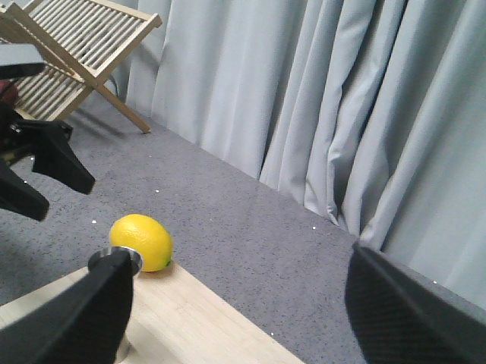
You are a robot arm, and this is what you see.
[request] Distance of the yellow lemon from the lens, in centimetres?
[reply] 45.9 centimeters
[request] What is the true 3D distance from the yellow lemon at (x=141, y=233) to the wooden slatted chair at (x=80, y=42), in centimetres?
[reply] 60.8 centimeters
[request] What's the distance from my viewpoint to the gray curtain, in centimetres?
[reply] 62.6 centimeters
